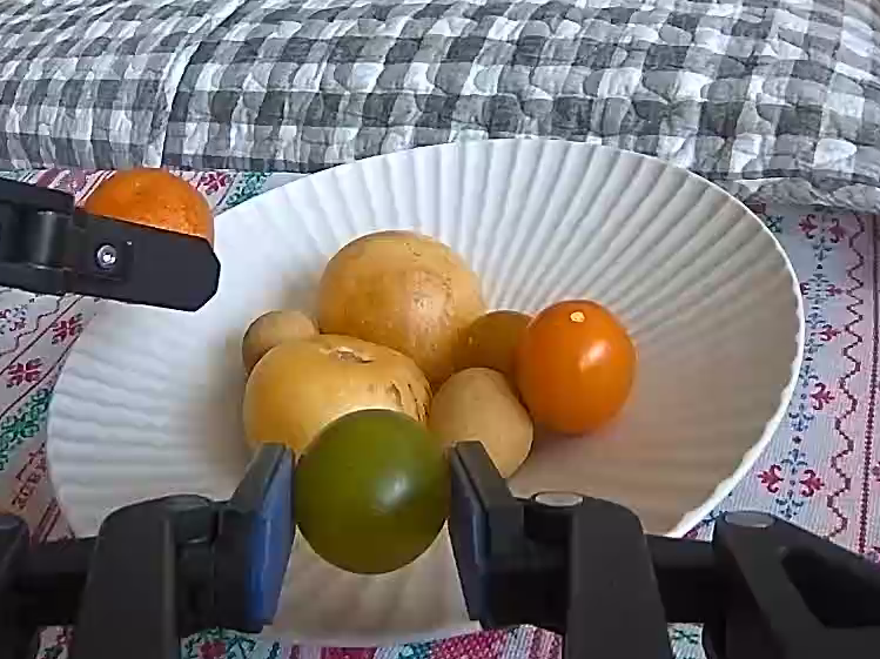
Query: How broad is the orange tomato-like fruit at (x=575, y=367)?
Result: 3.0 cm.
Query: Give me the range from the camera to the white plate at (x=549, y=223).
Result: 29.4 cm.
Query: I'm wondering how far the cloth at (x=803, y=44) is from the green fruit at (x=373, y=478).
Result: 28.8 cm.
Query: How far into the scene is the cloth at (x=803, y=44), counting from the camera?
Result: 32.2 cm.
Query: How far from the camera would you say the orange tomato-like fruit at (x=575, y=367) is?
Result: 20.7 cm.
